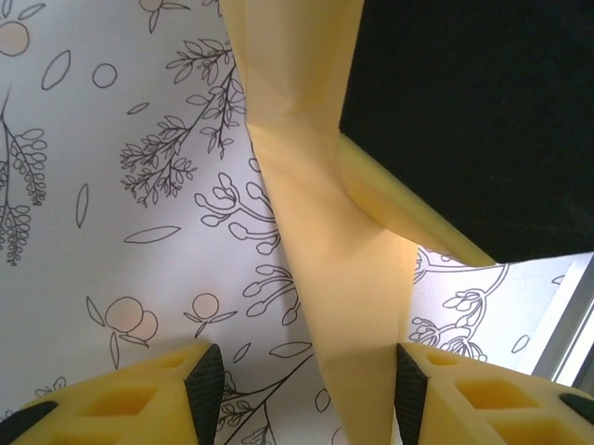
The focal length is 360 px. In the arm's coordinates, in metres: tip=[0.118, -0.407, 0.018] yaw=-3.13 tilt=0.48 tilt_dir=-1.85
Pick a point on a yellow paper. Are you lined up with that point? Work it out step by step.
Yellow paper: pixel (345, 278)
Spot straight below the gripper: (304, 348)
Gap right in the picture: about 0.011 m
Gap up in the picture: about 0.020 m
Picture right, in the arm's axes = (cos(yaw), sin(yaw)) = (cos(-3.13), sin(-3.13)) = (-1.000, -0.012)
Picture up, in the arm's axes = (-sin(yaw), cos(yaw)) = (0.012, -1.000)
Move = gap right * picture right + gap up * picture up = 0.011 * (-1.000, -0.012) + 0.020 * (0.012, -1.000) = (-0.011, -0.020) m
Goal = tip + move = (0.118, -0.407) + (-0.011, -0.020) = (0.107, -0.427) m
Length of the move = sqrt((-0.011)^2 + (-0.020)^2) = 0.023 m
Lined up (within 0.02 m)? 0.023 >= 0.02, so no
